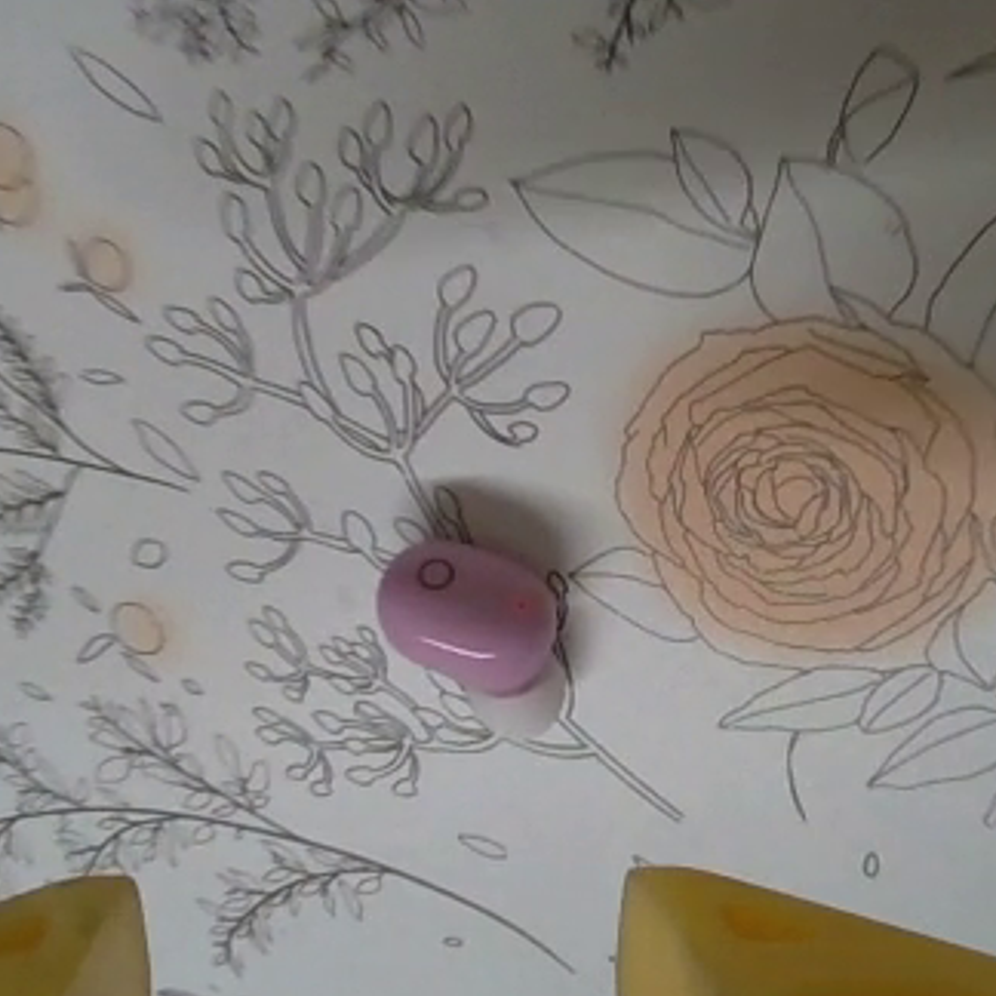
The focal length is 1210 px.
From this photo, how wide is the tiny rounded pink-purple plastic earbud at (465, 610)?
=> 1.5 centimetres
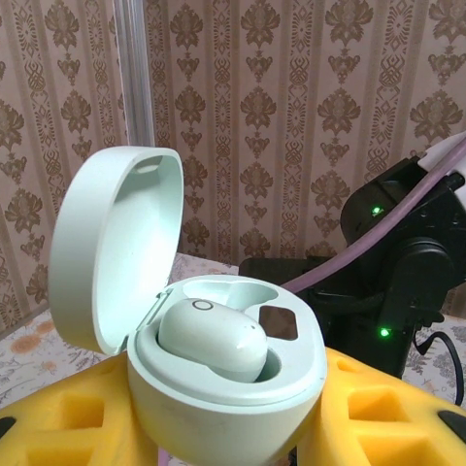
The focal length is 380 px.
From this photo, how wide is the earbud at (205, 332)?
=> 1.2 centimetres
